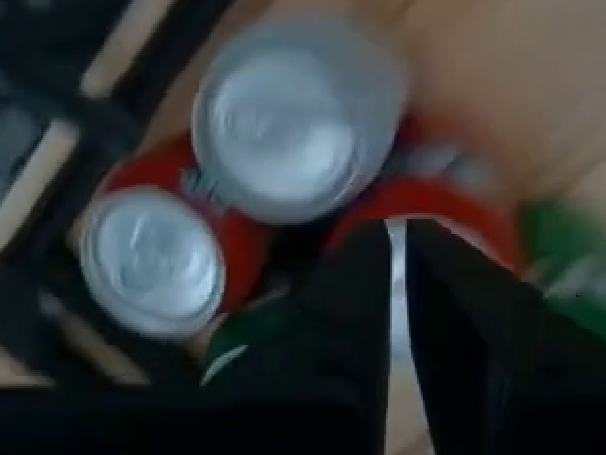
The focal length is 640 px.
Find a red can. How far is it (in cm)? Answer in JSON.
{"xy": [174, 249], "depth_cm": 21.1}
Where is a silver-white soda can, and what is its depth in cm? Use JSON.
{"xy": [300, 101], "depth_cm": 18.9}
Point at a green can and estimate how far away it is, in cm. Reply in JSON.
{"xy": [581, 276], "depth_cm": 22.2}
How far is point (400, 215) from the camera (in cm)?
19.5
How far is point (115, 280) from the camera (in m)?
0.223
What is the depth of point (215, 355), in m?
0.230
